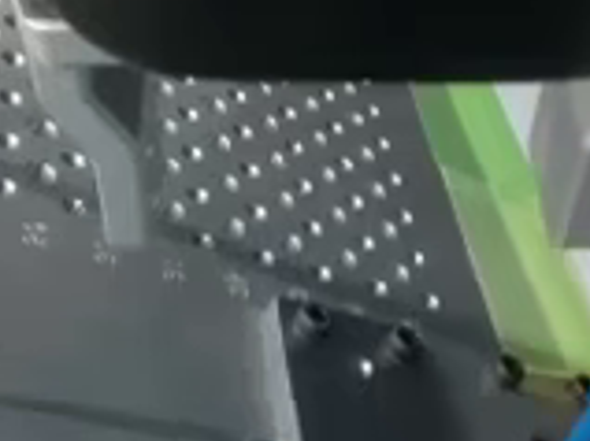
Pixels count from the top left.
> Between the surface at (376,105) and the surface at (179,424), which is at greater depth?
the surface at (376,105)
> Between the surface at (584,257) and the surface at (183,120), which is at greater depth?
the surface at (584,257)
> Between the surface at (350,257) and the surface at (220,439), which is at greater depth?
the surface at (350,257)
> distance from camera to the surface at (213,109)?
38.3 centimeters
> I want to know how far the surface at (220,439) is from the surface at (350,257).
9.8 centimeters
